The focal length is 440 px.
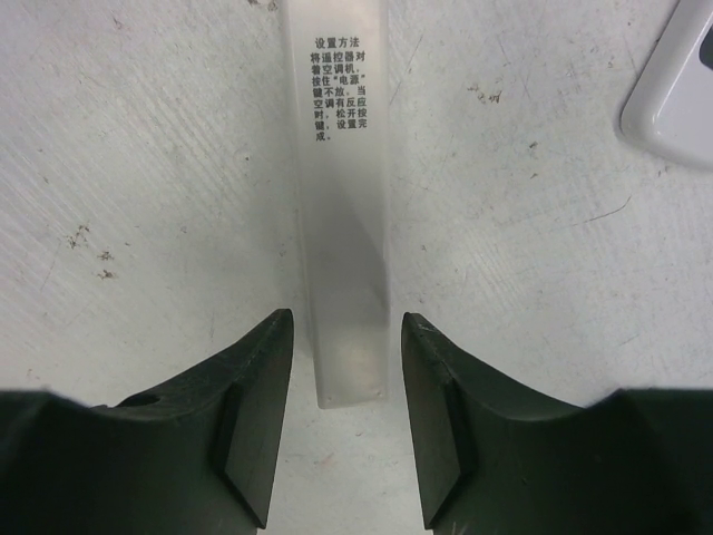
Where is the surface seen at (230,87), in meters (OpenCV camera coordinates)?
(-0.040, -0.057, 0.140)

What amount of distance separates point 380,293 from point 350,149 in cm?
5.5

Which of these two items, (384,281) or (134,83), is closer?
(134,83)

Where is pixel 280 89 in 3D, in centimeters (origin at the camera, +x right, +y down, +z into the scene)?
(-2.4, -5.7, 14.2)

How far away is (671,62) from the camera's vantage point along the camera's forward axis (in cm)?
14.1

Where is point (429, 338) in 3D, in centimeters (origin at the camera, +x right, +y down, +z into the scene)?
(2.0, 1.9, 11.4)

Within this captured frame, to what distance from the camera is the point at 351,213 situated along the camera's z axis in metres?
0.15

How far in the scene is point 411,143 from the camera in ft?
0.51

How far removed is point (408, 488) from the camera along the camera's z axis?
0.23m

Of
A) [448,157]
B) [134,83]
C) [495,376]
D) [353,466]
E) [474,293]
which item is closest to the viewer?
[495,376]

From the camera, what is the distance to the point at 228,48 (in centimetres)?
13.5

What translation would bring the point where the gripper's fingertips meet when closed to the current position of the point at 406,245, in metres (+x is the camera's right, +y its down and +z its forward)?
(0.023, -0.027, 0.021)

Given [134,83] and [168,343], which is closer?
[134,83]

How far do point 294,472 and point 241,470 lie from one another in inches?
5.78

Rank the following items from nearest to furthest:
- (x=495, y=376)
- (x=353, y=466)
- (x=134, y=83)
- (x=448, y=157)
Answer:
1. (x=495, y=376)
2. (x=134, y=83)
3. (x=448, y=157)
4. (x=353, y=466)

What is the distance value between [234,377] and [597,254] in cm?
15.9

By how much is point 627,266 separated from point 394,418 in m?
0.12

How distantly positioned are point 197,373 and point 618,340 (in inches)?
7.55

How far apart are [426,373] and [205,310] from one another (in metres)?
0.10

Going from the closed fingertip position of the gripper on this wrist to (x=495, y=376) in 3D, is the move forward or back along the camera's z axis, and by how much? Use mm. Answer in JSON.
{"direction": "back", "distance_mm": 60}

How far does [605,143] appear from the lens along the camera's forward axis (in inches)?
6.37

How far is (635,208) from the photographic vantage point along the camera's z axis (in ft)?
0.57

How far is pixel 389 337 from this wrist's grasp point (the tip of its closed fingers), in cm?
3.6

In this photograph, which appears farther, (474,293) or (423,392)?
(474,293)

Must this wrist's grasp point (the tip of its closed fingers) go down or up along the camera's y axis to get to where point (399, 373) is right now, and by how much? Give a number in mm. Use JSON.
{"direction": "down", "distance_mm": 29}

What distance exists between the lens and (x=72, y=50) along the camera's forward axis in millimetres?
131

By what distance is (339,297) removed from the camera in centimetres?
16.6
